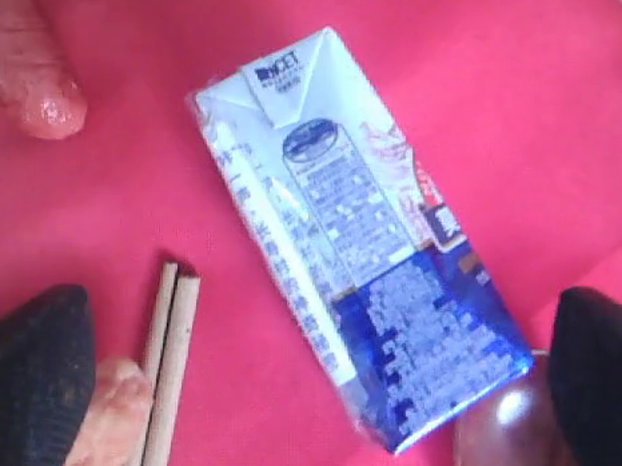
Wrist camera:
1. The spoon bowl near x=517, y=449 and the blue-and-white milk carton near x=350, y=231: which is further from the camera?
When the spoon bowl near x=517, y=449 and the blue-and-white milk carton near x=350, y=231 are compared by camera distance, the farther is the spoon bowl.
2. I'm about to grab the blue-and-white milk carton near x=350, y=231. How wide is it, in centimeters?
The real-world width of the blue-and-white milk carton near x=350, y=231 is close to 5.2 centimeters.
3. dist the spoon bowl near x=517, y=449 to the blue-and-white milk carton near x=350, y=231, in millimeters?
Measured in 3D, the distance from the spoon bowl near x=517, y=449 to the blue-and-white milk carton near x=350, y=231 is 87 millimeters.
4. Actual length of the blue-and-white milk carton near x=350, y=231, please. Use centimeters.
The true length of the blue-and-white milk carton near x=350, y=231, not its pixel size, is 10.3 centimeters.
